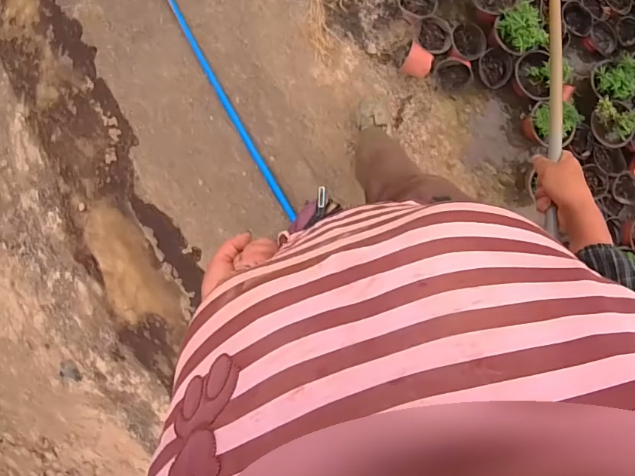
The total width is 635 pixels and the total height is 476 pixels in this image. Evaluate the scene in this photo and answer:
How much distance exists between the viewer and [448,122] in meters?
1.416

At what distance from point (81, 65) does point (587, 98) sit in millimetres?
1800

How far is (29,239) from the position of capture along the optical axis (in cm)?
159.0

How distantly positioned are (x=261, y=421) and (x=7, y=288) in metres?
1.994

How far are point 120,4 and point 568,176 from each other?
1.605 m

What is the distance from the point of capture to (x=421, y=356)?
7.99 inches

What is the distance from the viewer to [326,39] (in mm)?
1373

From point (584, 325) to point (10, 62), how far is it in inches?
81.46

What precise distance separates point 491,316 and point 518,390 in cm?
4.7

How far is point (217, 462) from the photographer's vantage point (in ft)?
0.663

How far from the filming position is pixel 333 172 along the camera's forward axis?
141.9cm

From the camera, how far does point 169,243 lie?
4.994 feet

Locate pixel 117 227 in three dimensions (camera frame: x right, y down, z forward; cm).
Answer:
(-70.2, -2.9, 151.8)

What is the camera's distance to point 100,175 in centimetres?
151.7

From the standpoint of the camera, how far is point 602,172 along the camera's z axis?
4.277 ft

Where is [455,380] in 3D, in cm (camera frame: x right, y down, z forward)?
(5.7, 6.2, 18.8)

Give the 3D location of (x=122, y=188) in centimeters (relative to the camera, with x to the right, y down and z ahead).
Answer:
(-68.4, -15.8, 151.2)
